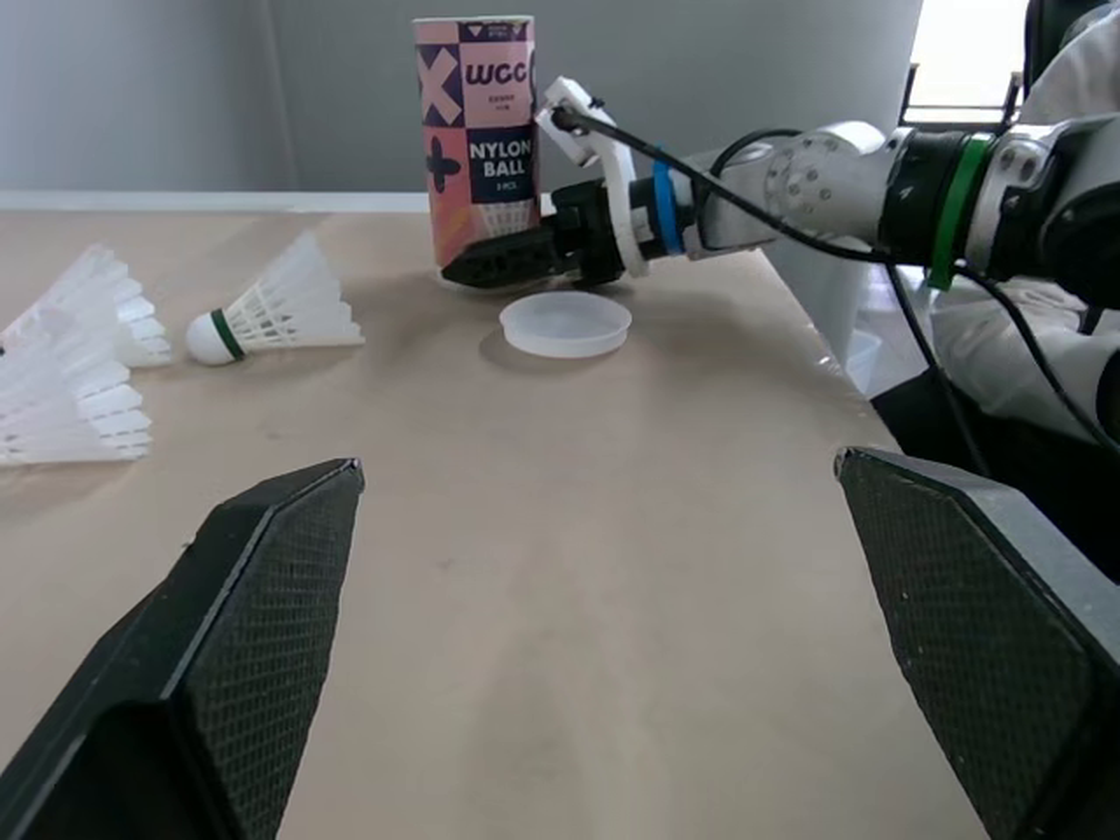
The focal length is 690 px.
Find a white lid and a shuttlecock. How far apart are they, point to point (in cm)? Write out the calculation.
White lid: pixel (557, 324), depth ≈ 37.3 cm
Shuttlecock: pixel (293, 307), depth ≈ 33.5 cm
Gap across the image ≈ 12.9 cm
Depth gap = 37.3 - 33.5 = 3.8 cm
Total distance = √(gap across the image² + depth gap²) = √(12.9² + 3.8²) = 13.4 cm
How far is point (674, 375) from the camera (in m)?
0.334
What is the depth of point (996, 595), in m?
0.067
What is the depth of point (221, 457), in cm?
26.7
